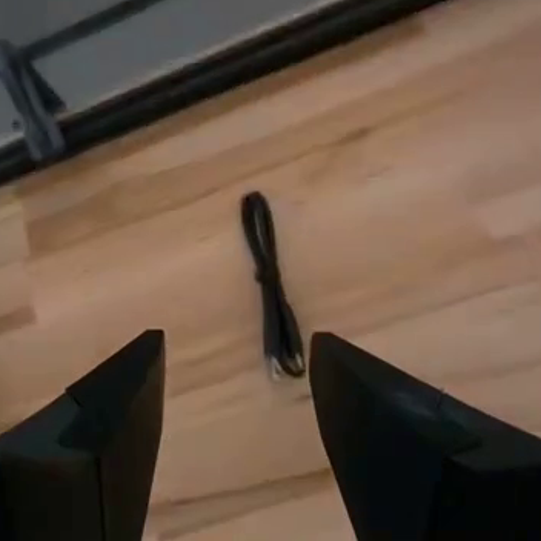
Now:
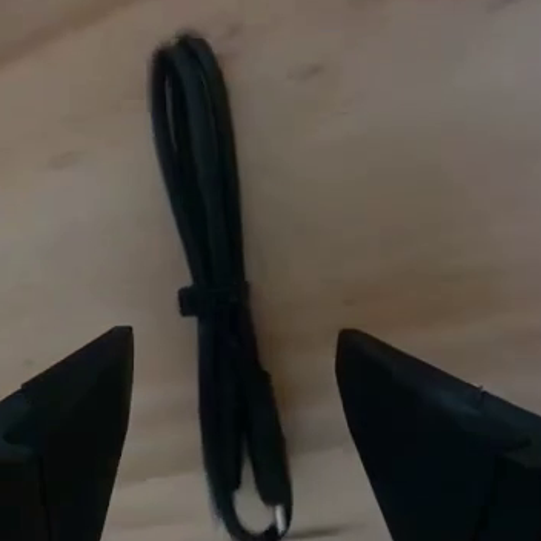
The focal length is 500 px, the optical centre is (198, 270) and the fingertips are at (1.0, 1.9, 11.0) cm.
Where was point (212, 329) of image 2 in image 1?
[267, 286]
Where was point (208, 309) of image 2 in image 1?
[265, 282]
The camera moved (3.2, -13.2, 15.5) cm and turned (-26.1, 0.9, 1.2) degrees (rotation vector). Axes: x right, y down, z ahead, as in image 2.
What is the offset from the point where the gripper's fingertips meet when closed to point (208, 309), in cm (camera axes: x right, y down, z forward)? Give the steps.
Same point in image 1: (265, 282)
Lens distortion: small
With the camera's turn undone = (265, 282) rotated by (26.1, -0.9, -1.2) degrees = (261, 38)
Shift in y = 38 - 309 = -271 px
Pixels from centre = 38 - 270 = -232 px
Depth = (focal length × move down - pixels from centre × move ahead) / shift = (500 × (-13.2) - (-232) × 15.5) / (-271) = (-6600 - (-3596)) / (-271) = -3004 / (-271) = 11.1 cm
Right of the camera = (x - centre x) × depth / focal length = (208 - 198) × 11.1 / 500 = 0.2 cm
Down from the camera = (y - centre y) × depth / focal length = (309 - 270) × 11.1 / 500 = 0.9 cm
Offset = (right, down, depth) - fingertips = (0.2, 0.9, 11.1) - (1.0, 1.9, 11.0) = (-0.8, -1.0, 0.1) cm
Between the fingers? yes
